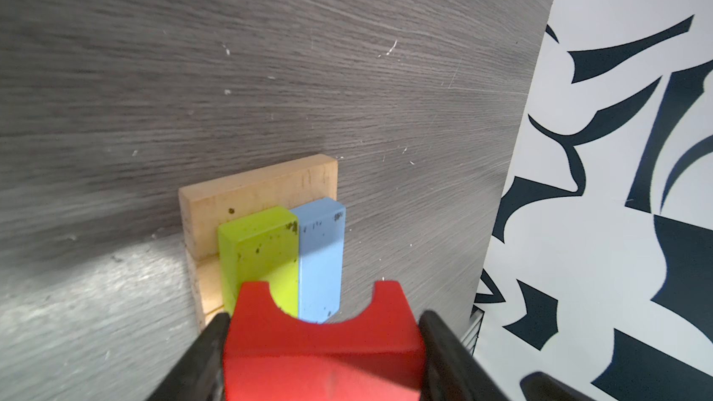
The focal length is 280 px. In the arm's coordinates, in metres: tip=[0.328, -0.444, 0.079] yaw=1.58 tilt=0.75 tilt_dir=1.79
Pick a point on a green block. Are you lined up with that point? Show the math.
Green block: at (261, 250)
Where the gripper would land if lowered straight down: (320, 331)
Error right in the image ≈ -0.002 m
Error up in the image ≈ 0.015 m
Image right, in the arm's axes = (cos(yaw), sin(yaw)) = (cos(1.58), sin(1.58)) = (-0.009, 1.000)
Image up, in the arm's axes = (-sin(yaw), cos(yaw)) = (-1.000, -0.009)
Move = error right × image right + error up × image up = -0.002 × (-0.009, 1.000) + 0.015 × (-1.000, -0.009) = (-0.015, -0.002) m
New position = tip + move = (0.328, -0.444) + (-0.015, -0.002) = (0.313, -0.446) m
Distance to move = √((-0.015)² + (-0.002)²) = 0.015 m
Lined up (within 0.02 m)? 0.015 < 0.02, so yes
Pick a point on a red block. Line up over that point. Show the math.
Red block: at (318, 369)
Where the gripper would land if lowered straight down: (320, 331)
Error right in the image ≈ -0.013 m
Error up in the image ≈ 0.009 m (measured parallel to the ground, though from here the point appears below the landing spot)
Image right, in the arm's axes = (cos(yaw), sin(yaw)) = (cos(1.58), sin(1.58)) = (-0.009, 1.000)
Image up, in the arm's axes = (-sin(yaw), cos(yaw)) = (-1.000, -0.009)
Move = error right × image right + error up × image up = -0.013 × (-0.009, 1.000) + 0.009 × (-1.000, -0.009) = (-0.009, -0.013) m
New position = tip + move = (0.328, -0.444) + (-0.009, -0.013) = (0.319, -0.457) m
Distance to move = √((-0.009)² + (-0.013)²) = 0.016 m
Lined up to begin with (within 0.02 m)? 0.016 < 0.02, so yes
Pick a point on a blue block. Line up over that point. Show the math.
Blue block: at (321, 255)
Where the gripper would land if lowered straight down: (320, 331)
Error right in the image ≈ 0.028 m
Error up in the image ≈ 0.000 m
Image right, in the arm's axes = (cos(yaw), sin(yaw)) = (cos(1.58), sin(1.58)) = (-0.009, 1.000)
Image up, in the arm's axes = (-sin(yaw), cos(yaw)) = (-1.000, -0.009)
Move = error right × image right + error up × image up = 0.028 × (-0.009, 1.000) + 0.000 × (-1.000, -0.009) = (0.000, 0.028) m
New position = tip + move = (0.328, -0.444) + (0.000, 0.028) = (0.328, -0.416) m
Distance to move = √(0.000² + 0.028²) = 0.028 m
Lined up to begin with (within 0.02 m)? 0.028 ≥ 0.02, so no
